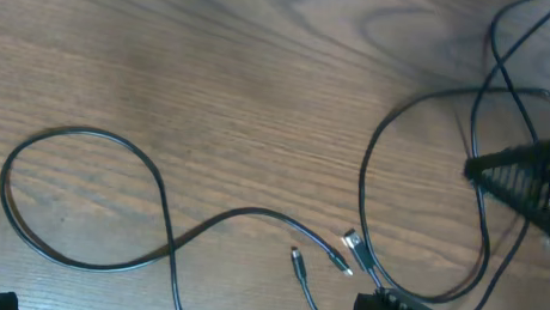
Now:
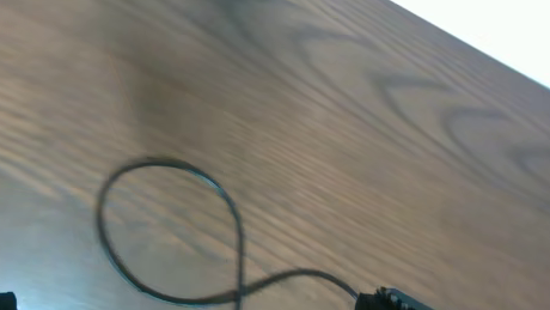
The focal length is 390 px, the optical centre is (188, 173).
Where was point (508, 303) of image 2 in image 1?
[455, 198]
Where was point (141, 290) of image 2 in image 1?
[67, 264]
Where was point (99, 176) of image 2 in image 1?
[0, 159]
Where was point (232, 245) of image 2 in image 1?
[156, 201]
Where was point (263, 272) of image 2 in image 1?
[194, 220]
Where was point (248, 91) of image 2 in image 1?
[141, 38]
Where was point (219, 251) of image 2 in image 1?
[143, 210]
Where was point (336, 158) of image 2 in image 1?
[250, 89]
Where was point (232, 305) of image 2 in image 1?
[167, 259]
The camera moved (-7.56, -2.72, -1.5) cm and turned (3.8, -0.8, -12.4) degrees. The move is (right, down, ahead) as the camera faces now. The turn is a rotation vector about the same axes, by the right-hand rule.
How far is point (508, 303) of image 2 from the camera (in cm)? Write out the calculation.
In image 1: (455, 198)
Lens distortion: too large to triangulate
Estimated depth ≈ 43.8 cm
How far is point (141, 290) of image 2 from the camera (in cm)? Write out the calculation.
In image 1: (67, 264)
Lens distortion: small
With the camera's turn undone = (67, 264) rotated by (-3.8, 0.8, 12.4) degrees = (51, 263)
Parallax in x = 51 − 141 = -90 px
Pixels from centre = 51 − 188 = -137 px
Depth = (focal length × move right − pixels from centre × move ahead) ÷ parallax = (390 × (-7.56) − (-137) × (-1.5)) ÷ (-90) = (-2948.4 − 205.5) ÷ (-90) = -3153.9 ÷ (-90) = 35.0 cm
